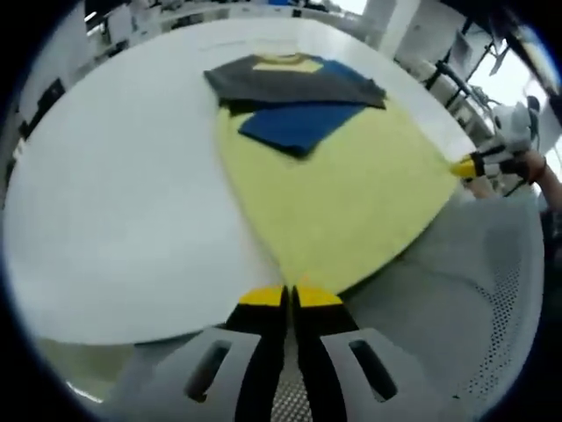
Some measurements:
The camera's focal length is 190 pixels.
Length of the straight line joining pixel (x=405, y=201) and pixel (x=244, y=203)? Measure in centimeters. 18.4
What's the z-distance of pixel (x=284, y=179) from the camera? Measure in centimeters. 18.5
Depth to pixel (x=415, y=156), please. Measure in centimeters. 24.4
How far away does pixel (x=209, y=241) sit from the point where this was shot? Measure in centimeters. 15.3
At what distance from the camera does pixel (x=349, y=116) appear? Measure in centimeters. 24.9
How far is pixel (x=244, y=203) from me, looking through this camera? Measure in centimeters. 17.1
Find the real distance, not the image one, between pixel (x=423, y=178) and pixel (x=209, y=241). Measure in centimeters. 29.1
